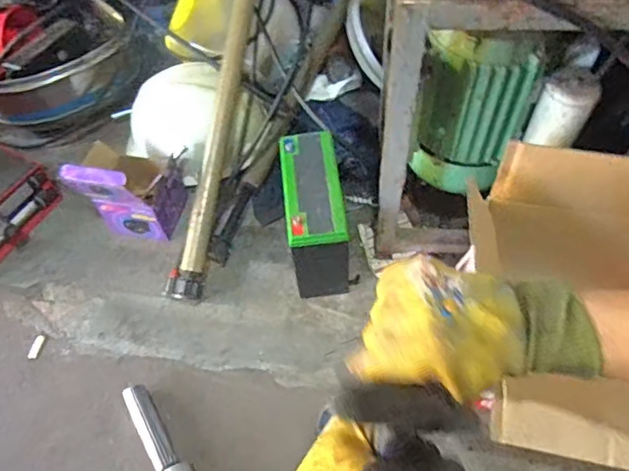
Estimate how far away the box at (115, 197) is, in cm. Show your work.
Edges: (58, 176), (187, 199)
Physical size ≈ 20.5 cm
Apparent size = sqrt((187 - 58)^2 + (199 - 176)^2) = 131 px
Focal length ≈ 540 px
Distance = focal length * physical size / apparent size = 540 * 20.5 / 131 = 84.5 cm
